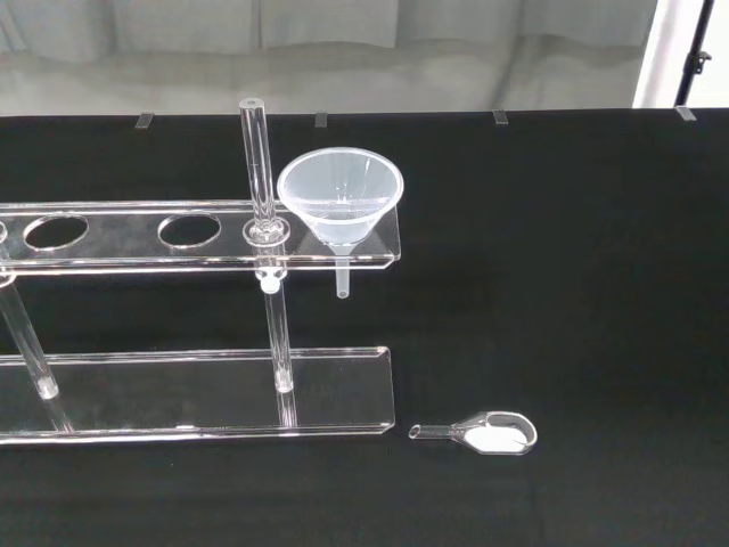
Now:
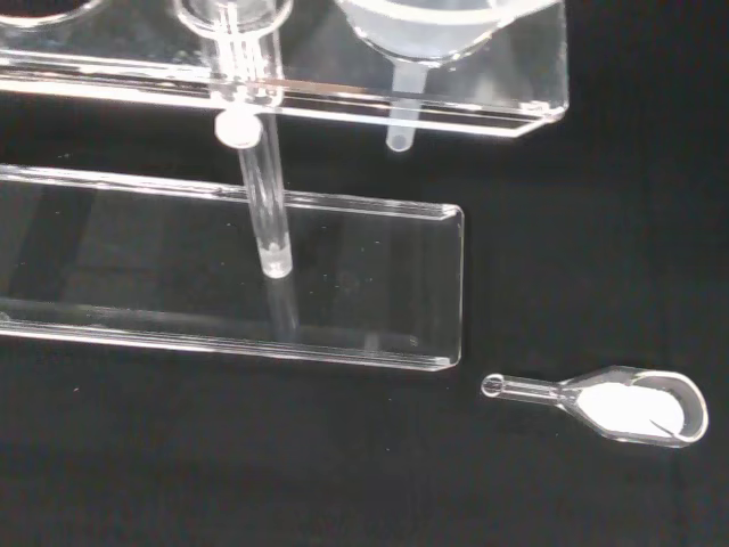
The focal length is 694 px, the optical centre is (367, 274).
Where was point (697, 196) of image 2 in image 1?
[523, 329]
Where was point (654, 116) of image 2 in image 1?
[494, 291]
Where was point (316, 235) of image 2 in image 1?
[305, 370]
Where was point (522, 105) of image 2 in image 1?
[384, 255]
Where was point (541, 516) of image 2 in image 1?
[450, 499]
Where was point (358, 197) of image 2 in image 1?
[327, 348]
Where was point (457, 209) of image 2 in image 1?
[386, 348]
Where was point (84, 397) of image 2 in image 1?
[177, 466]
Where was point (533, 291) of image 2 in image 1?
[434, 385]
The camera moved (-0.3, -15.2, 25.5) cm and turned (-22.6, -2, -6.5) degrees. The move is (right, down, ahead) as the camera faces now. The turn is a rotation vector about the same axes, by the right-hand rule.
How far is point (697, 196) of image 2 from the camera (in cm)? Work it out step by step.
Match in image 1: (523, 329)
Lens distortion: small
Corrected for the turn = (523, 329) rotated by (22.6, 2, 6.5) degrees = (565, 68)
Parallax in x = 565 - 697 = -132 px
Pixels from centre = 565 - 367 = 198 px
Depth = (focal length * move right - pixels from centre * move ahead) / parallax = (694 * (-0.3) - 198 * 25.5) / (-132) = (-208.2 - 5049) / (-132) = -5257.2 / (-132) = 39.8 cm
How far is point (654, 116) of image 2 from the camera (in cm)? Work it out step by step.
Match in image 1: (494, 291)
Lens distortion: small
Corrected for the turn = (494, 291) rotated by (22.6, 2, 6.5) degrees = (543, 22)
Parallax in x = 543 - 654 = -111 px
Pixels from centre = 543 - 367 = 176 px
Depth = (focal length * move right - pixels from centre * move ahead) / parallax = (694 * (-0.3) - 176 * 25.5) / (-111) = (-208.2 - 4488) / (-111) = -4696.2 / (-111) = 42.3 cm
